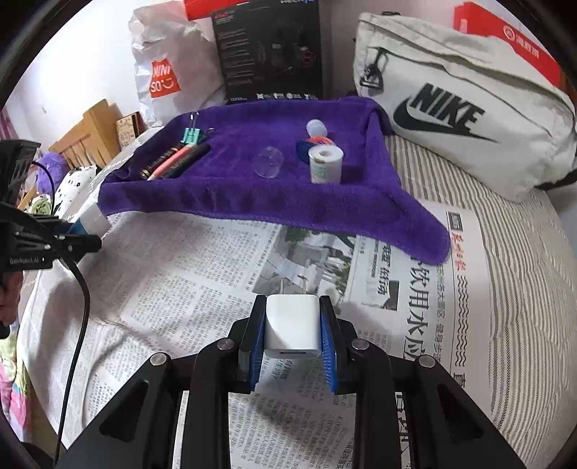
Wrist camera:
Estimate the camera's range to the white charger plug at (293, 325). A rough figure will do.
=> 0.10 m.
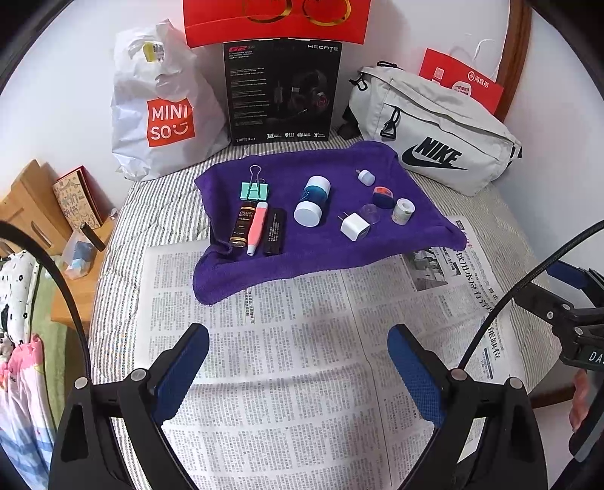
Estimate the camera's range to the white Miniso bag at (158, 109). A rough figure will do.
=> 0.27 m.
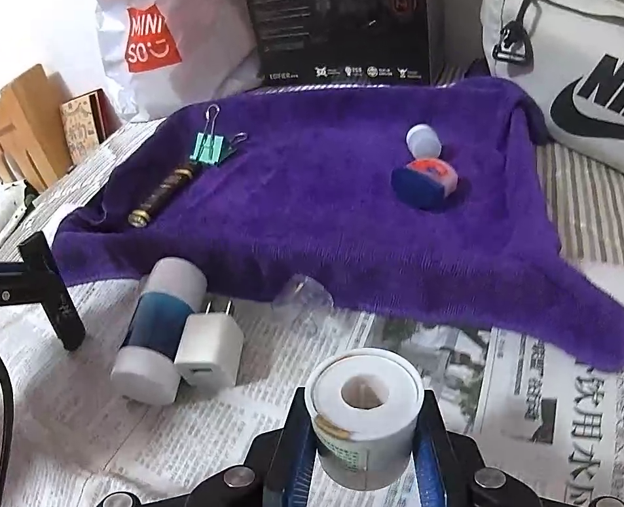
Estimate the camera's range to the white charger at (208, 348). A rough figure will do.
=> 0.18 m.
